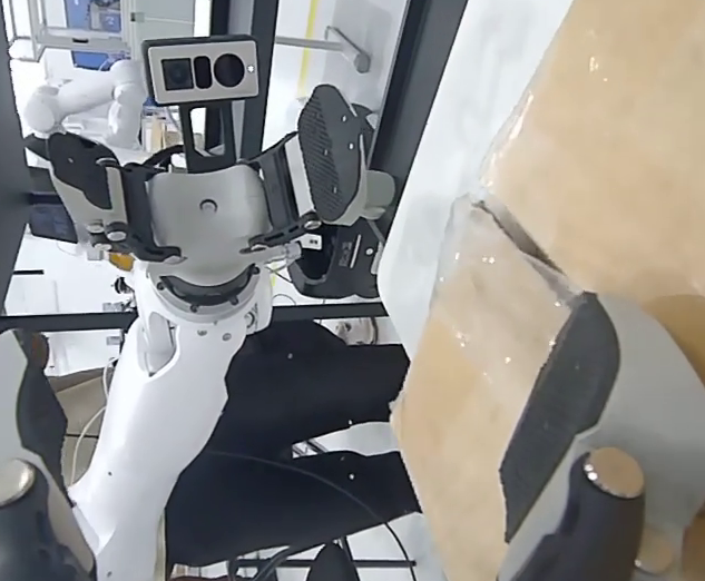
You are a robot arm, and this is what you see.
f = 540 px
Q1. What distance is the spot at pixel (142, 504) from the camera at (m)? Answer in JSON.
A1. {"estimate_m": 0.456}

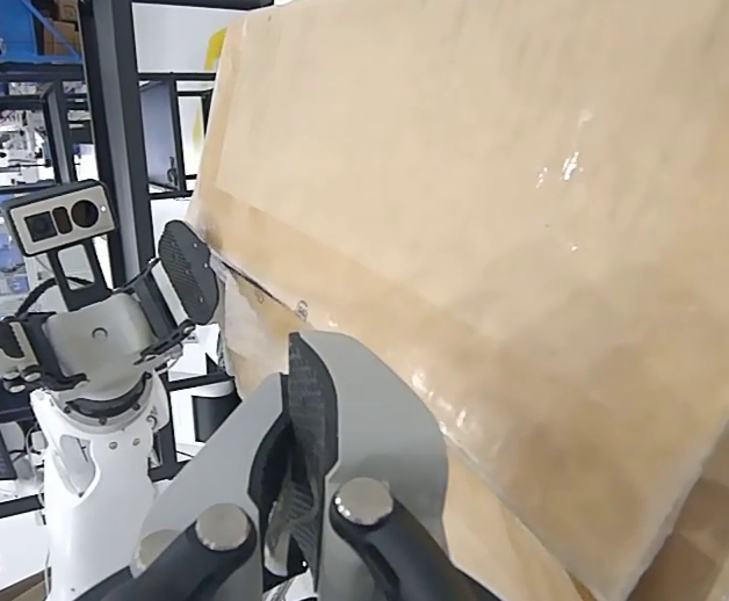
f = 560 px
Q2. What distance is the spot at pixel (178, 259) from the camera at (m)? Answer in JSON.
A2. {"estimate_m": 0.311}

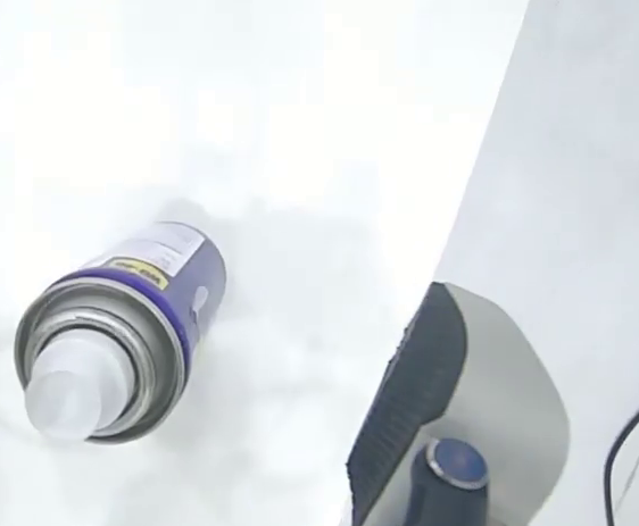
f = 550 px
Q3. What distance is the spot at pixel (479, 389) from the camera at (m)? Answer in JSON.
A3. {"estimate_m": 0.090}

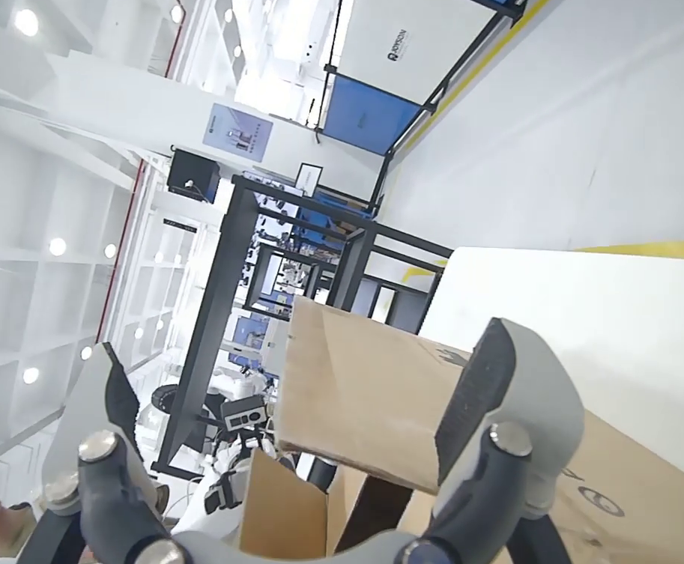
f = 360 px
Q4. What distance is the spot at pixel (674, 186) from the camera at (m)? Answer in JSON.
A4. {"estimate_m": 0.942}

